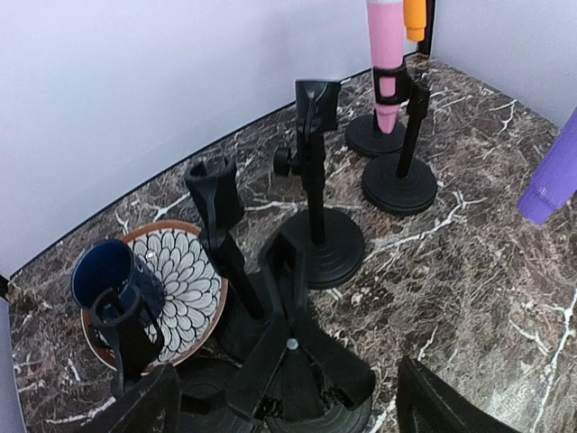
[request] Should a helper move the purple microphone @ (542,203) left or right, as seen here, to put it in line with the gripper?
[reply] left
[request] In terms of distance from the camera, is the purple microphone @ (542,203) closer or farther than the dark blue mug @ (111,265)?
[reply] closer
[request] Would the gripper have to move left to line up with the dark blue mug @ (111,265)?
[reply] Yep
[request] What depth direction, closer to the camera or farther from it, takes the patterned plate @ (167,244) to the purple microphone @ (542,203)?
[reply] closer
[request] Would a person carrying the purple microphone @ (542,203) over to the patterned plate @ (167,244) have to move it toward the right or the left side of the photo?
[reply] left
